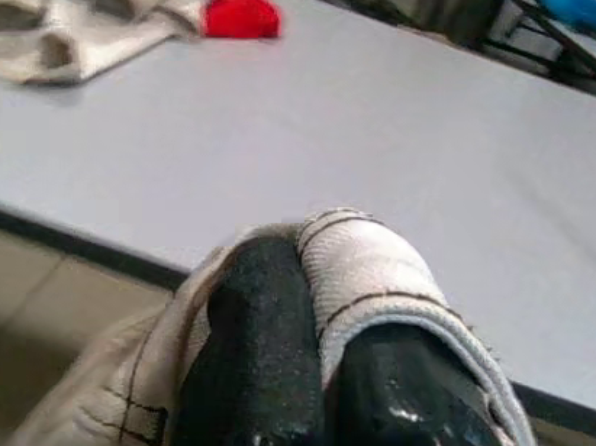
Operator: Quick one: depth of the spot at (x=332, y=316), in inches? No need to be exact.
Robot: 3 in.
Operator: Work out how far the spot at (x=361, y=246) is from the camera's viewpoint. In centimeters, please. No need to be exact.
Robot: 8 cm.
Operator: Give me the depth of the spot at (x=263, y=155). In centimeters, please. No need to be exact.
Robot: 38 cm.
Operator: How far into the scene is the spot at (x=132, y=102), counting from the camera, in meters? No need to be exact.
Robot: 0.38 m.
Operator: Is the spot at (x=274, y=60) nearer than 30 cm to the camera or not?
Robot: Nope.
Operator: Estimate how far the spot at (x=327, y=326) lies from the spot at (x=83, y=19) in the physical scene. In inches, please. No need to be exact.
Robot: 16 in.
